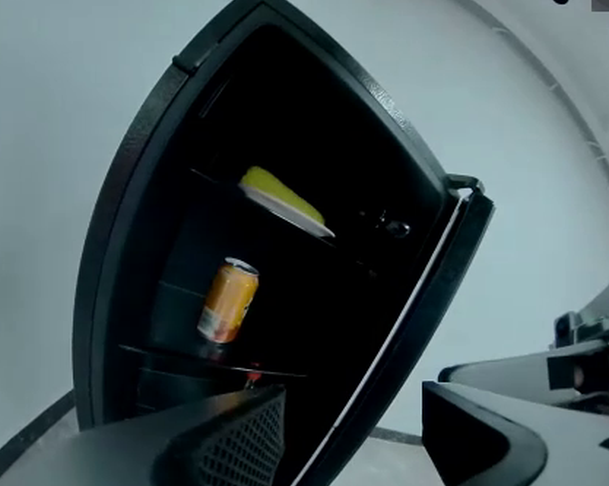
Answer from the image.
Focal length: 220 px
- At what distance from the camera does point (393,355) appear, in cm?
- about 28.4cm
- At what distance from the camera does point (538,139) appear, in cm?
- about 84.8cm
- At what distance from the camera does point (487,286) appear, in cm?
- about 90.3cm
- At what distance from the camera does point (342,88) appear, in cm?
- about 20.7cm
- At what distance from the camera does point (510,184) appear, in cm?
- about 87.4cm
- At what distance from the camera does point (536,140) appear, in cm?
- about 84.8cm
